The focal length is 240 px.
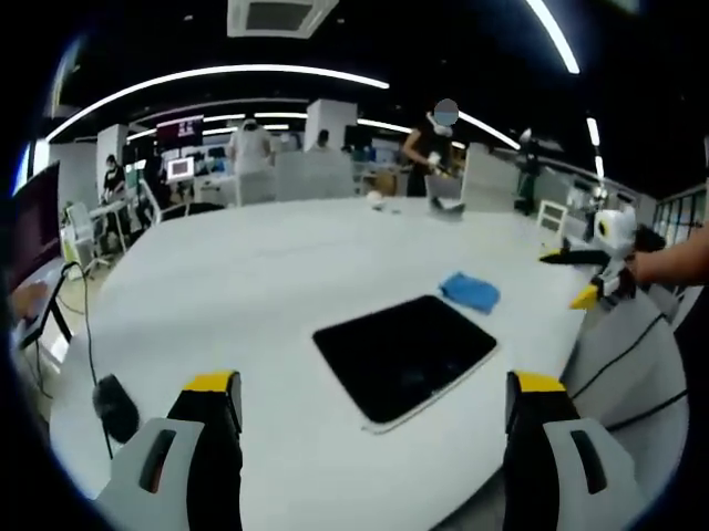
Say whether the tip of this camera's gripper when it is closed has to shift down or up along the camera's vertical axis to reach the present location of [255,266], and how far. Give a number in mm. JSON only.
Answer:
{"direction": "up", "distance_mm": 62}

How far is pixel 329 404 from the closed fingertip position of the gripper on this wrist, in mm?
131

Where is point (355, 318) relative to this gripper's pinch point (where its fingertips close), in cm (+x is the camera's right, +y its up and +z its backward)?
(-1.6, -1.8, -21.6)

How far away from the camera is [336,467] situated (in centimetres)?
15.2

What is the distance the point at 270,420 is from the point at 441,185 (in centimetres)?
172.9

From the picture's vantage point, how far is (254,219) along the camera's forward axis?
785 millimetres

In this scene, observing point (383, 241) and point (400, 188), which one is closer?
point (383, 241)

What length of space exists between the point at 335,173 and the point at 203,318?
1.11 meters

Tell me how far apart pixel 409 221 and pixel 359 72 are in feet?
14.60

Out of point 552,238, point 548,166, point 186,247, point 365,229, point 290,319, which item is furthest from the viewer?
point 548,166

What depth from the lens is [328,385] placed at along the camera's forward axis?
0.24 m

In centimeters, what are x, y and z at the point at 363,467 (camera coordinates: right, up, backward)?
(-0.3, -17.2, -15.4)

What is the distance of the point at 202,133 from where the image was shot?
1.87 metres

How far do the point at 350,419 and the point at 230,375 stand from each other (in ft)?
0.51

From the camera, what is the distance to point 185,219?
31.12 inches

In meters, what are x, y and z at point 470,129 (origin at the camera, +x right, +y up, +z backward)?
(2.572, 3.556, -4.735)

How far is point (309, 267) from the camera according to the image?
484 mm

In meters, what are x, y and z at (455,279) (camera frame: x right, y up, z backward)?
(0.182, -0.016, -0.464)

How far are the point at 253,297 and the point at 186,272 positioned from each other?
21.5 cm

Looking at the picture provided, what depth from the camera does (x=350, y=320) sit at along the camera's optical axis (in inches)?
13.21

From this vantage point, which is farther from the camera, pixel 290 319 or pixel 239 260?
pixel 239 260

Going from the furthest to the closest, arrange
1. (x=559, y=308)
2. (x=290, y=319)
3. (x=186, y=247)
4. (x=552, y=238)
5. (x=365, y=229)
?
(x=552, y=238) > (x=365, y=229) > (x=186, y=247) > (x=559, y=308) > (x=290, y=319)

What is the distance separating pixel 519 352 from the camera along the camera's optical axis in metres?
0.29

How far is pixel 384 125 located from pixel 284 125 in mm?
2572

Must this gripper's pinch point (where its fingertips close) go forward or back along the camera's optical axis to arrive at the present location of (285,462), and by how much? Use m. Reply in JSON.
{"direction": "forward", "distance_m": 0.023}

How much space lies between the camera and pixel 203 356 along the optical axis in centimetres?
23.7

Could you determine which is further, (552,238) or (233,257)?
(552,238)
